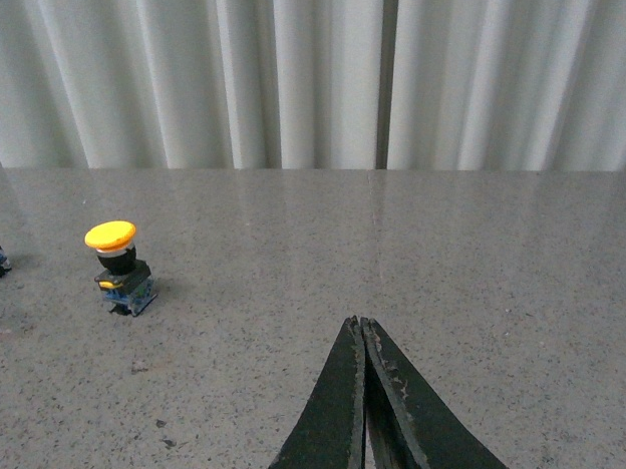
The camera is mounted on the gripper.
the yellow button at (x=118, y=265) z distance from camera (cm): 32
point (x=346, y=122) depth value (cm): 64
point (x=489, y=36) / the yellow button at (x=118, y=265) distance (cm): 56
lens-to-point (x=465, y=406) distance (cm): 26
